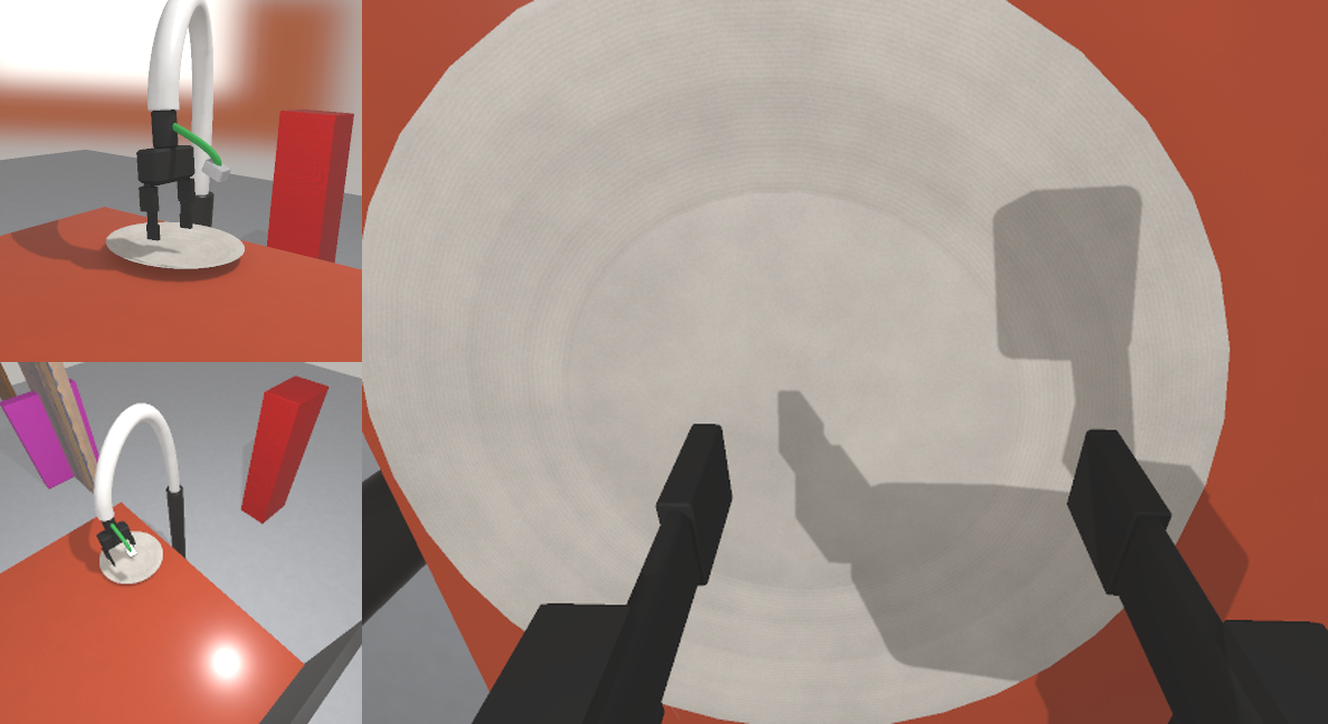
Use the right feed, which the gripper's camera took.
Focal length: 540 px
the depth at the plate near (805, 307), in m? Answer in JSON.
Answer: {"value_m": 0.175}
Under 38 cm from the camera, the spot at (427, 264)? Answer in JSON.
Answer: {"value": true}
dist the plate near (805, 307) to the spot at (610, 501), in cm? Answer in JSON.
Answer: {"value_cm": 11.0}
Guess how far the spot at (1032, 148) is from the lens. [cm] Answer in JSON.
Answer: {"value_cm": 14.3}
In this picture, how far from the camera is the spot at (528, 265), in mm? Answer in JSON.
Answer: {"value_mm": 168}
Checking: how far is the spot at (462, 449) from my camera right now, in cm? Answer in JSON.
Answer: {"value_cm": 18.8}
